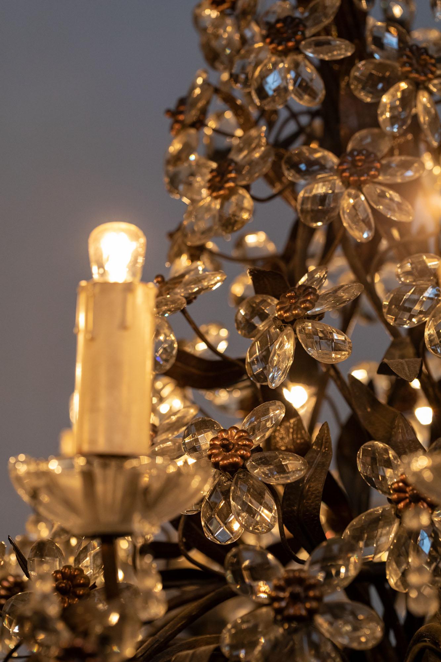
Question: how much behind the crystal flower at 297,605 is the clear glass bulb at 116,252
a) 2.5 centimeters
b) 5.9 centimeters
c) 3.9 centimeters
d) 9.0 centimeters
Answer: b

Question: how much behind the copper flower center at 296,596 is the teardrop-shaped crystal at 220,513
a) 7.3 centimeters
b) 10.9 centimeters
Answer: a

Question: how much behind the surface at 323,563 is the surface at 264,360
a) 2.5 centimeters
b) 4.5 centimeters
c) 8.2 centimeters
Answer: c

